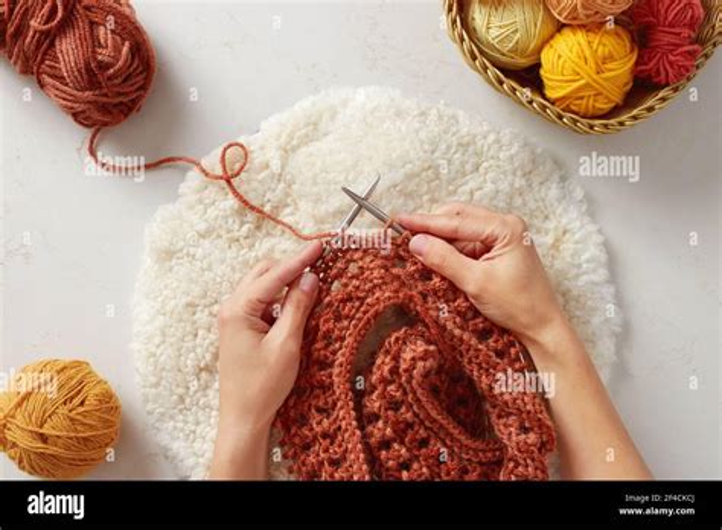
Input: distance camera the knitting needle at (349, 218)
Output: Looks like 38.3 inches.
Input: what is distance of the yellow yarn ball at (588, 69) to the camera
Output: Somewhere near 36.7 inches.
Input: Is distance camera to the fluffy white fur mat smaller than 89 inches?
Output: Yep.
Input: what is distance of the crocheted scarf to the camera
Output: Maybe 37.2 inches.
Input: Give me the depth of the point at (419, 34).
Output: I'd say 40.2 inches.
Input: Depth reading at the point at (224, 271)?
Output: It's 39.3 inches away.
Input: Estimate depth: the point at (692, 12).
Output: 36.8 inches, roughly.
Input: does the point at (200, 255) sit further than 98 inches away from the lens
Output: Nope.
